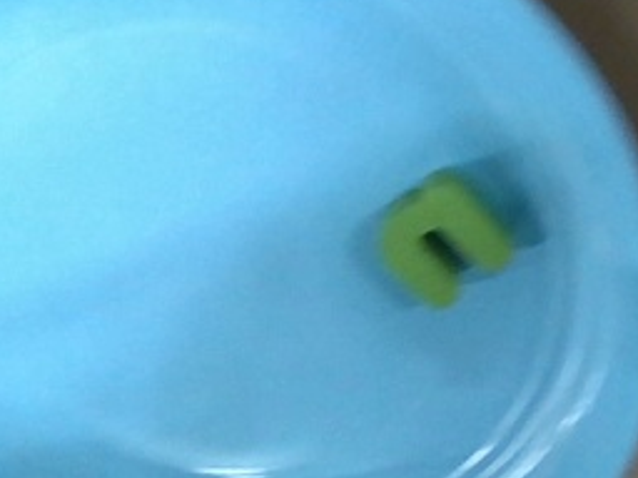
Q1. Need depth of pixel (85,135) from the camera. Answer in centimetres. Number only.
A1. 20.6

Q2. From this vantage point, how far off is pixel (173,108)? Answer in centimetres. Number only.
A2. 20.0

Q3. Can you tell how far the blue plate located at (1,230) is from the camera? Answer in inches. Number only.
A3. 8.6

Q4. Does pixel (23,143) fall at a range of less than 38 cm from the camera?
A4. Yes.

